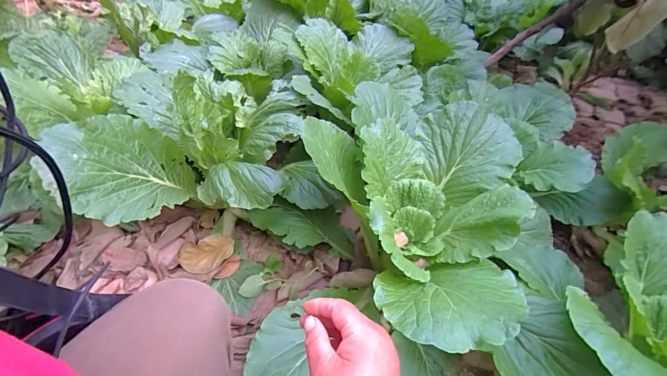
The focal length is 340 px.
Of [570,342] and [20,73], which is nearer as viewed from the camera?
[570,342]

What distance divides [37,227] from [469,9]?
6.381ft

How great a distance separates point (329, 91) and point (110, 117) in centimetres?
57.8

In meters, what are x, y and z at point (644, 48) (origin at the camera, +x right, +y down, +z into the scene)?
(0.975, -0.436, 1.071)

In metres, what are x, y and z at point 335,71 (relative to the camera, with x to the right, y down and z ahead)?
(0.005, -0.398, 1.172)

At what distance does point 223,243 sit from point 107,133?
36.1 centimetres

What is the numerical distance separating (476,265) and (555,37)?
5.201 ft

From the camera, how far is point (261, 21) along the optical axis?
4.435 feet

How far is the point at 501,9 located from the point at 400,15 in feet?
2.190

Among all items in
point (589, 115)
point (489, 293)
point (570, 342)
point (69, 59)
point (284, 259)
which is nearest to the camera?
point (489, 293)

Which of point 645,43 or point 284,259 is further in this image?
point 645,43

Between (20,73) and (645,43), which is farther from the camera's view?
(645,43)

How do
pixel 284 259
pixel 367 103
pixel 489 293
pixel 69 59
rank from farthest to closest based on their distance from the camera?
1. pixel 69 59
2. pixel 284 259
3. pixel 367 103
4. pixel 489 293

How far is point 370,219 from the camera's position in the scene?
23.63 inches

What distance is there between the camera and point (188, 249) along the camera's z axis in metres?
0.897

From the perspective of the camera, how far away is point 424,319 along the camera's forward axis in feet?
1.600

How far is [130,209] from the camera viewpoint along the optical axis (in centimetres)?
72.4

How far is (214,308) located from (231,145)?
402mm

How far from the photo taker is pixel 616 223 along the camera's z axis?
99.1 centimetres

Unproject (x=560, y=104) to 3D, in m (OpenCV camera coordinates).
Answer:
(0.669, -0.246, 1.009)

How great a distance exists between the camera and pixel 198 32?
148.4 centimetres

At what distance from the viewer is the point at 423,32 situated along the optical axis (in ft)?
4.317

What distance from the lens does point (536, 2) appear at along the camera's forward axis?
2.066 m
